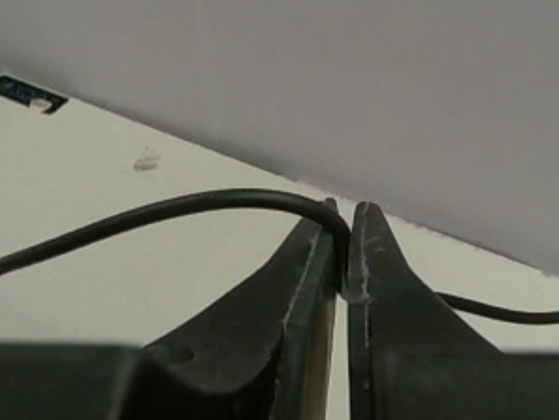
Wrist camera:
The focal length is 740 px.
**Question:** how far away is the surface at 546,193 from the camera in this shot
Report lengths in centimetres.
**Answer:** About 65.0 centimetres

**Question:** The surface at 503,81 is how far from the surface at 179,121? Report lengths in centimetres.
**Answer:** About 40.9 centimetres

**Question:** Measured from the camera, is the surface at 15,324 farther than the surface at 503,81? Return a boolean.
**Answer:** True

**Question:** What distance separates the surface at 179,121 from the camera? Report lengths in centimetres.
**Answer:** About 87.1 centimetres

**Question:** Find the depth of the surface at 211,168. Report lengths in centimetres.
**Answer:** About 83.9 centimetres

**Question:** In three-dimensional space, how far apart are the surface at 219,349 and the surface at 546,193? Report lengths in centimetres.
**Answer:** About 62.3 centimetres

